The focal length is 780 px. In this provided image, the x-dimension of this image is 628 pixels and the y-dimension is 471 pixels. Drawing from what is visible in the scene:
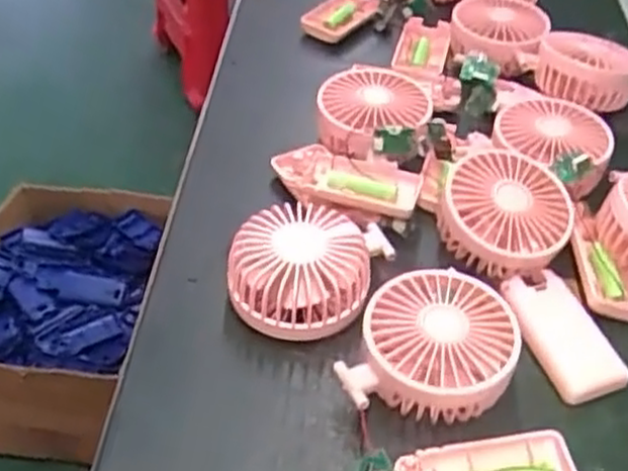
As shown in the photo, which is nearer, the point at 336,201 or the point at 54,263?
the point at 336,201

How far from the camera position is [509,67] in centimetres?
67.3

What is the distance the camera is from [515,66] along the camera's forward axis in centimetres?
67.3

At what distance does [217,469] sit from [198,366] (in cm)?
7.2

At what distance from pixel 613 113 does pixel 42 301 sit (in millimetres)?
827

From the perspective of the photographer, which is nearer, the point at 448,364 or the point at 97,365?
the point at 448,364

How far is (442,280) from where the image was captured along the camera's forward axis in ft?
1.54

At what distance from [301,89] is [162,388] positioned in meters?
0.36

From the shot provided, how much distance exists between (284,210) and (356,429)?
0.470 feet

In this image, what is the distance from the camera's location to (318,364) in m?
0.47

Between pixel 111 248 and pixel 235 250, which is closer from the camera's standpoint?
pixel 235 250

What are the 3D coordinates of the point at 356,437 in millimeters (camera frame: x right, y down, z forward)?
(24, 111, 430)

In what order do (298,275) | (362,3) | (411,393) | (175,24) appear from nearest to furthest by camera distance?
1. (411,393)
2. (298,275)
3. (362,3)
4. (175,24)

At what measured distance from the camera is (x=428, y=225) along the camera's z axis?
55.9cm

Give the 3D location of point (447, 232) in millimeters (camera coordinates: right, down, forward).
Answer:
(88, -2, 508)

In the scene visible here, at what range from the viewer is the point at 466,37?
2.338ft

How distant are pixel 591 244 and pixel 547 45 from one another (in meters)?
0.21

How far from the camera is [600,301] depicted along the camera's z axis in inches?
19.08

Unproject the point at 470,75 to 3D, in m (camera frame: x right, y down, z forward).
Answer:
(0.131, -0.134, 0.641)

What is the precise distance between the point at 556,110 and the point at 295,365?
1.021 feet

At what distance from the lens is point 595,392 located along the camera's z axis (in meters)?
0.44

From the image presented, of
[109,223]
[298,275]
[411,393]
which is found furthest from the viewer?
[109,223]

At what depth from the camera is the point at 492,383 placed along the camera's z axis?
411 mm
